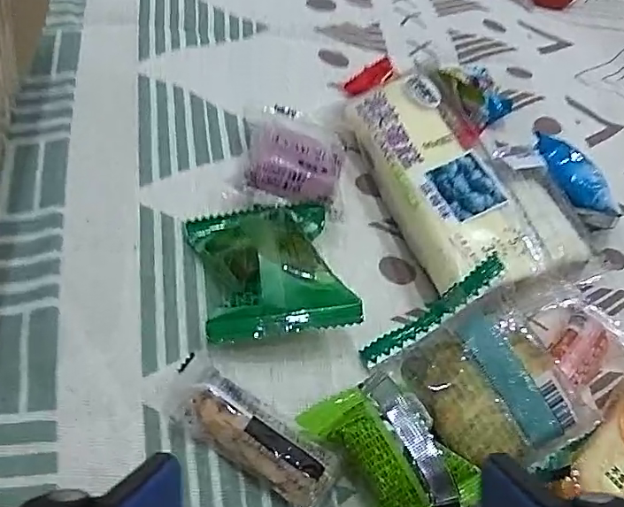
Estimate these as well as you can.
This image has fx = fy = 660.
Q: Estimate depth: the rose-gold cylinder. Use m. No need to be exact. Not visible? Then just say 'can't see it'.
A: can't see it
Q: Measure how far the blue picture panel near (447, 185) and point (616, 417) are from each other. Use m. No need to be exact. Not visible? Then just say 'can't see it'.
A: 0.11 meters
